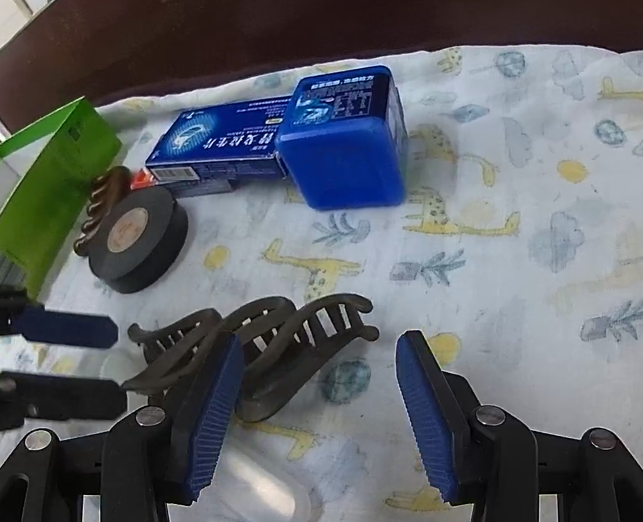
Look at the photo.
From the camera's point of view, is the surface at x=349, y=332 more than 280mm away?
No
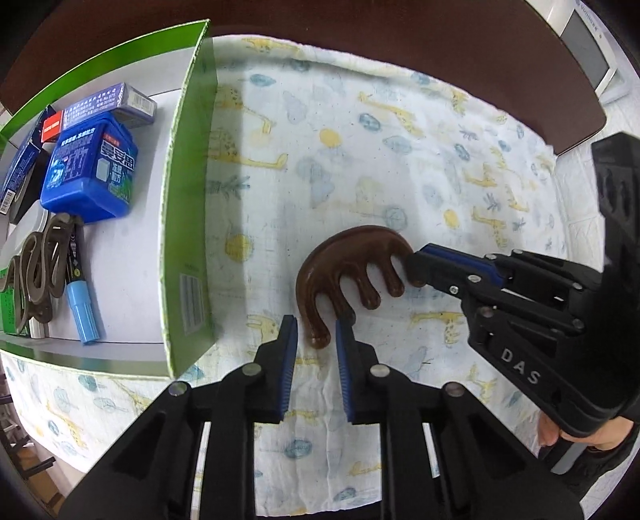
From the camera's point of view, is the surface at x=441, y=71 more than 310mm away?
No
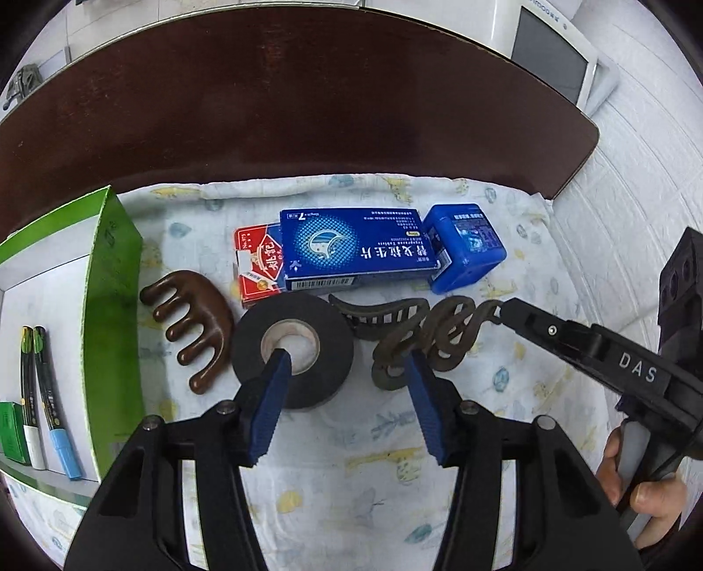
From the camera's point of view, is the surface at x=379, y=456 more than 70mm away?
Yes
